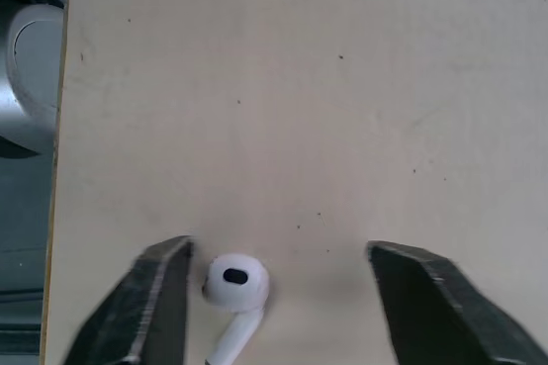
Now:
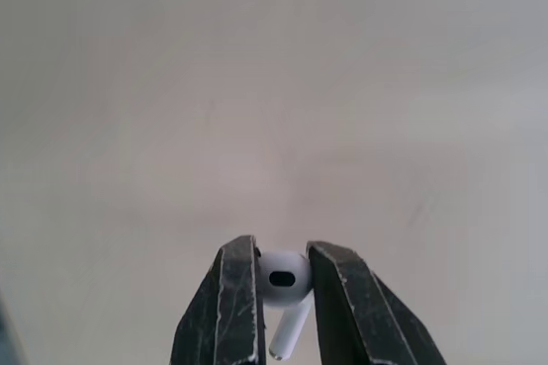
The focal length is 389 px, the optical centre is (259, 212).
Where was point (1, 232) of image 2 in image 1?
[90, 109]
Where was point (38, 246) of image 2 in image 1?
[123, 134]
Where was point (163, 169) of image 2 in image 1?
[288, 84]
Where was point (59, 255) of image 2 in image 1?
[142, 150]
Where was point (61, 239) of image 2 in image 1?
[151, 133]
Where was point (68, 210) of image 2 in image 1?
[170, 103]
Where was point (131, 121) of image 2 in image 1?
[267, 28]
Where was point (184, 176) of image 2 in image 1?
[309, 97]
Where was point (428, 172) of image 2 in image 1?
out of view
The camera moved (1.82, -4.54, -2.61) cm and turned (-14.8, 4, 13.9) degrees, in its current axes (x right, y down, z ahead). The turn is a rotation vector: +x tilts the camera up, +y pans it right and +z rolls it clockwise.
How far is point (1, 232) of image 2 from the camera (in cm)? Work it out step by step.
Same point in image 1: (90, 109)
Lens distortion: small
Without the rotation = (90, 109) rotated by (14.8, -4, -13.9) degrees = (2, 41)
Parallax in y = 41 - 232 = -191 px
Pixels from centre = 41 - 212 = -171 px
Depth = (focal length * move down - pixels from centre * move ahead) / parallax = (389 * (-4.54) - (-171) * (-2.61)) / (-191) = (-1766.06 - 446.31) / (-191) = -2212.37 / (-191) = 11.6 cm
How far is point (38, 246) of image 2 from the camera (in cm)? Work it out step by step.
Same point in image 1: (123, 134)
Lens distortion: small
Without the rotation = (123, 134) rotated by (14.8, -4, -13.9) degrees = (50, 62)
Parallax in y = 62 - 246 = -184 px
Pixels from centre = 62 - 212 = -150 px
Depth = (focal length * move down - pixels from centre * move ahead) / parallax = (389 * (-4.54) - (-150) * (-2.61)) / (-184) = (-1766.06 - 391.5) / (-184) = -2157.56 / (-184) = 11.7 cm
